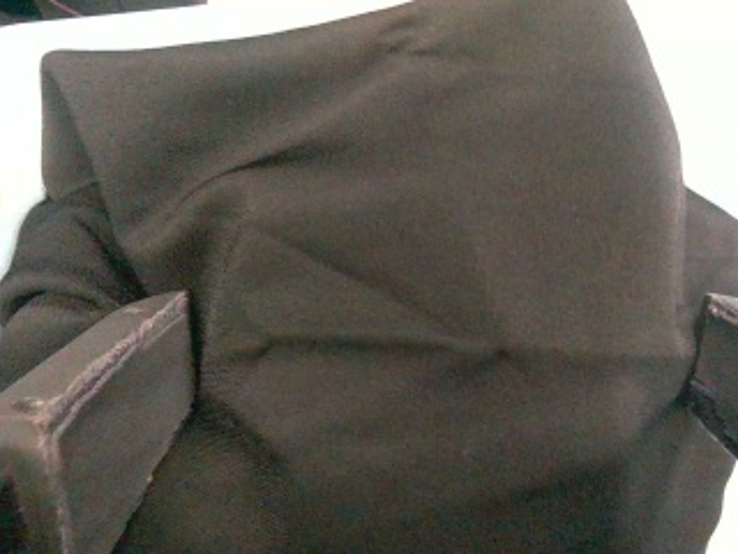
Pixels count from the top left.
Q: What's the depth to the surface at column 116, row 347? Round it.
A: 3 in.
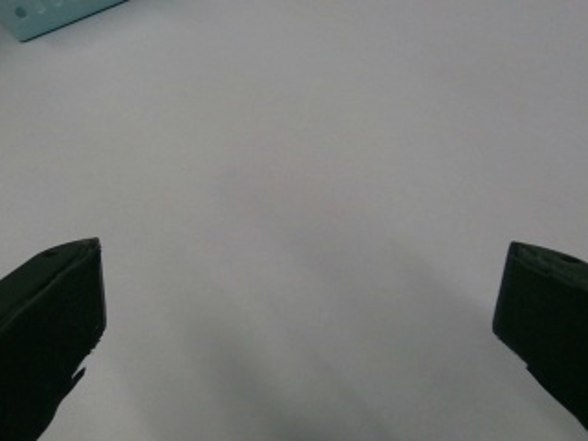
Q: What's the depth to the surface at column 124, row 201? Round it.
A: 8 in.
